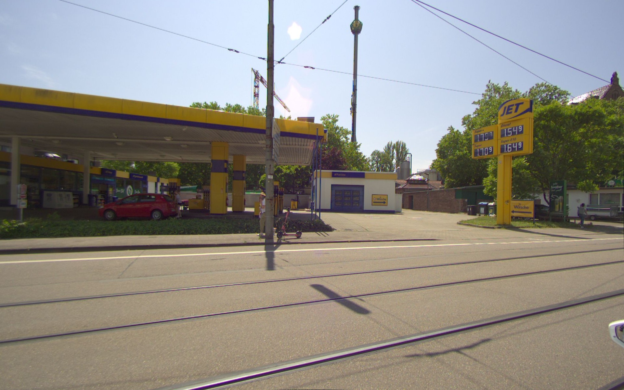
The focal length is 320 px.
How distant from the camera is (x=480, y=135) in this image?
22754 millimetres

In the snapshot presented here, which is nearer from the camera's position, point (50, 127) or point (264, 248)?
point (264, 248)

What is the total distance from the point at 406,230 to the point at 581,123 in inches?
798

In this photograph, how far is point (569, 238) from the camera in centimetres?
1510

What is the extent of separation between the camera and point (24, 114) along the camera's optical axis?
15.5 m

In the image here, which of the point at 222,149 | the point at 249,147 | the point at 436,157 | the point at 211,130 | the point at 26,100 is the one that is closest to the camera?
the point at 26,100

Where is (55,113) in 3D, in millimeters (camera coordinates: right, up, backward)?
(-12145, 3793, -14990)

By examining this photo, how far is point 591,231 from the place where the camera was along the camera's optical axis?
19751mm

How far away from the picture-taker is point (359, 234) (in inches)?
551

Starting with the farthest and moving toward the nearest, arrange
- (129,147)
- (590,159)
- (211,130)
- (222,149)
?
1. (590,159)
2. (129,147)
3. (222,149)
4. (211,130)

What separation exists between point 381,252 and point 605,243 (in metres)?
11.0

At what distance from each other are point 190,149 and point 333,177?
52.2ft

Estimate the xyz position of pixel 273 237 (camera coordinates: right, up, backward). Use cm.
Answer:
(-154, -143, -1199)

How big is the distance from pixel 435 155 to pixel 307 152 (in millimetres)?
29813

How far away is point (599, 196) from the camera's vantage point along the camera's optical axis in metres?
33.7

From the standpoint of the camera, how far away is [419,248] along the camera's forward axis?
1018 cm

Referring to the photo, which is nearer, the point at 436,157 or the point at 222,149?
the point at 222,149

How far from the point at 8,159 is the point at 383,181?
31966mm

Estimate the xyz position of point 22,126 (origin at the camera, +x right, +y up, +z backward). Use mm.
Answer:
(-16715, 3916, -18340)

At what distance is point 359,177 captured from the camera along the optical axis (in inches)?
1437

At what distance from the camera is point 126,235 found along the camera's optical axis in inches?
447

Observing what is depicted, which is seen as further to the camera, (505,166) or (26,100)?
(505,166)

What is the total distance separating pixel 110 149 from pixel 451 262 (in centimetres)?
2907
